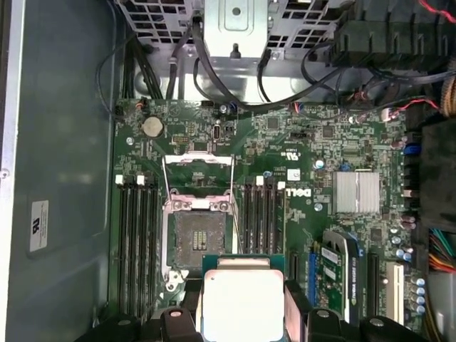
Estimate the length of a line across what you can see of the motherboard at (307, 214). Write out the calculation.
Actual size ≈ 30.4 cm
Opposite edges: (111, 206), (413, 219)
Size in the image = √((413 - 111)² + (219 - 206)²) = 302 px
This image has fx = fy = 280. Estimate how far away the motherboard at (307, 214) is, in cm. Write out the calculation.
Depth = focal length × actual size / size in the image = 280 × 30.4 / 302 = 28.2 cm
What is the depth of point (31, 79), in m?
0.152
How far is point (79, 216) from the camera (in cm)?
22.6
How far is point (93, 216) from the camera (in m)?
0.251
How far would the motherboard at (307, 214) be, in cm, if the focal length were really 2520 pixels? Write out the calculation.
Depth = focal length × actual size / size in the image = 2520 × 30.4 / 302 = 253.7 cm
